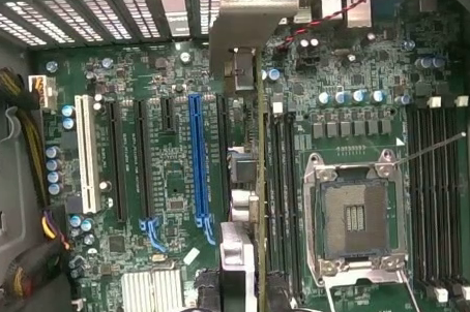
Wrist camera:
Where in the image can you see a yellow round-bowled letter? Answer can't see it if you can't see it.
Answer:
can't see it
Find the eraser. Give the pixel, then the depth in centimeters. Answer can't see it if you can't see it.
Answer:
can't see it
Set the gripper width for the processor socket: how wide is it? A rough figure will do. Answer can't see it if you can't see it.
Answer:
8 cm
